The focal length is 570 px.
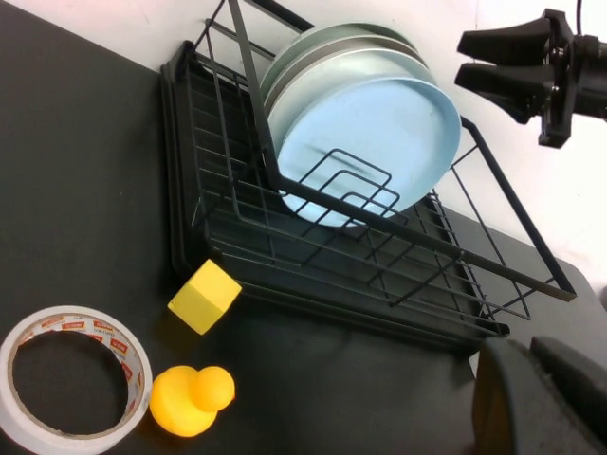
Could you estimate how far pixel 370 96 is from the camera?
55.6cm

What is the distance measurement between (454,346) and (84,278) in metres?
0.429

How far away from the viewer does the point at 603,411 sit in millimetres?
87

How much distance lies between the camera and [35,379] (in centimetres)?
35.5

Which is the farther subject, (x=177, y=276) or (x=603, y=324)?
(x=603, y=324)

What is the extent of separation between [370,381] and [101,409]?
262 millimetres

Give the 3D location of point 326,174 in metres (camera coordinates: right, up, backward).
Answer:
(0.028, 0.065, -0.606)

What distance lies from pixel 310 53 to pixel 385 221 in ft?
0.617

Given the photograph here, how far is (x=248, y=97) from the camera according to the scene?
714 mm

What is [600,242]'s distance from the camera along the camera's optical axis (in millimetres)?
1178

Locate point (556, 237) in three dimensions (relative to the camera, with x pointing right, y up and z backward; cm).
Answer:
(50.0, -0.3, -112.7)

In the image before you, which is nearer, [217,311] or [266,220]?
[217,311]

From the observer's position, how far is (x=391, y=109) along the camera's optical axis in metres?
0.573

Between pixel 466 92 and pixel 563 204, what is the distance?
1.253 feet

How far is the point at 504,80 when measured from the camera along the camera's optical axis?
1.611 feet

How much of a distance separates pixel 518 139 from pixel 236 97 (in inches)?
17.67

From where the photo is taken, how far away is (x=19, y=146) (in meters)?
0.465

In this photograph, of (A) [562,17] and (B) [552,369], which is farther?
(A) [562,17]

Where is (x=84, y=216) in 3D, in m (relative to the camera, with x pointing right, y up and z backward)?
(-0.171, 0.015, -0.459)

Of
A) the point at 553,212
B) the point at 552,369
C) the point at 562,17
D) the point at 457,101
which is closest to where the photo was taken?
the point at 552,369

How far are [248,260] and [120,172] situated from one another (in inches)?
5.57

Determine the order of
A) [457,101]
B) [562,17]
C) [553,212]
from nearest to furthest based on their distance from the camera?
[562,17]
[457,101]
[553,212]

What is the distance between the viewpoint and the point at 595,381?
3.64 inches
